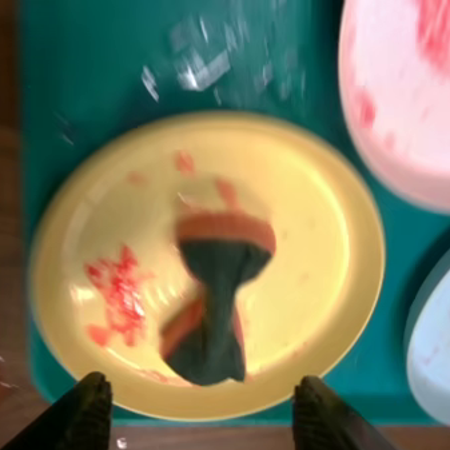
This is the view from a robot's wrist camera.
Operator: If the photo were mistakenly rotated 180 degrees and then flipped left-to-right, which side of centre would the tray seen at column 90, row 47 be on, left or right?
Robot: Left
Operator: Were the yellow-green plate seen at column 104, row 242 exchanged with an item placed at the very middle of the picture, in which direction, left or right, would the item be carried?
Robot: Left
